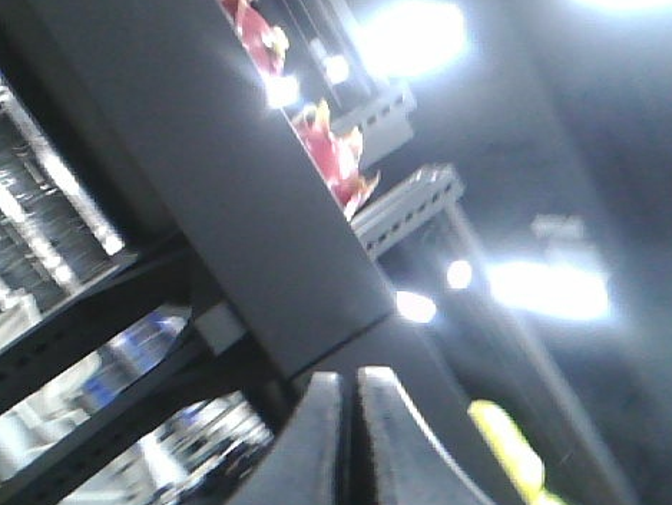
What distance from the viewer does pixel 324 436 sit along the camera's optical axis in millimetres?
95

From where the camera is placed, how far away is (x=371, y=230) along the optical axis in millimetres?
977

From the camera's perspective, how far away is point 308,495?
0.08 metres

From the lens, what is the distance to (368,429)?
0.316 ft

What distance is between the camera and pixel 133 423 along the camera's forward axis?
35.02 inches

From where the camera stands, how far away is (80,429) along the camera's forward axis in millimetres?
766

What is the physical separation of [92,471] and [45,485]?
5.3 centimetres

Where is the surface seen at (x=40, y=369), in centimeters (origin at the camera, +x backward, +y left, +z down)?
(-85.8, 35.1, 13.9)

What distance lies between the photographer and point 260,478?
0.279 ft

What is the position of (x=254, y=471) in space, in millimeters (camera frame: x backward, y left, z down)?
(-87, 10, 26)

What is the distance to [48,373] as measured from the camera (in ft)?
2.77

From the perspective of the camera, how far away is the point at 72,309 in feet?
2.80

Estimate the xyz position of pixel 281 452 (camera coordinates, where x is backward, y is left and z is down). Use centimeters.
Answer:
(-9.1, 0.7, 2.5)
